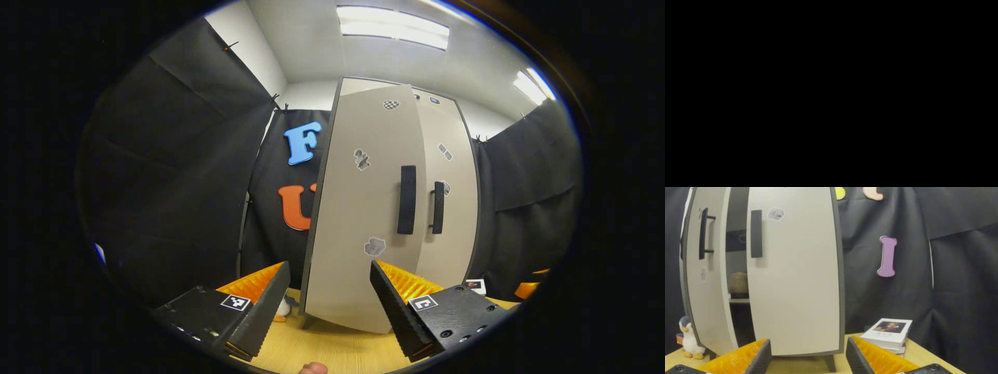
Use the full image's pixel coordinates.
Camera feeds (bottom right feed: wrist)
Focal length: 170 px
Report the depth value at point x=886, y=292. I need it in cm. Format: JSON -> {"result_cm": 103}
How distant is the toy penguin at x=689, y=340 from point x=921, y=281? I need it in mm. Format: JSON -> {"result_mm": 1378}
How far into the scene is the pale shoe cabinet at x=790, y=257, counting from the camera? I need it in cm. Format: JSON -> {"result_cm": 41}
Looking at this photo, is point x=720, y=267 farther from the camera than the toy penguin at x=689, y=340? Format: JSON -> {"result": false}
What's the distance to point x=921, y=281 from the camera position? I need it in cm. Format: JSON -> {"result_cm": 102}
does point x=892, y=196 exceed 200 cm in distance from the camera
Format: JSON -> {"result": false}
